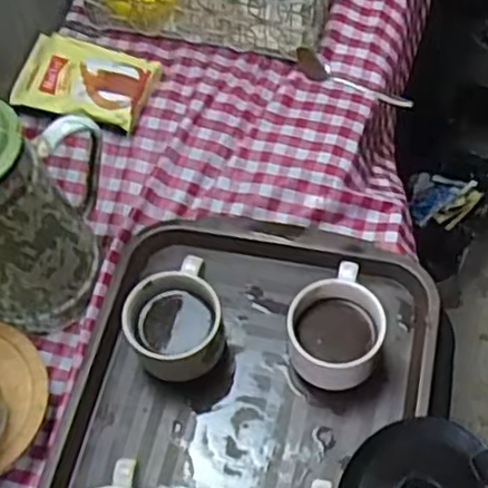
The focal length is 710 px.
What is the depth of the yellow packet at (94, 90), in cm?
70.0
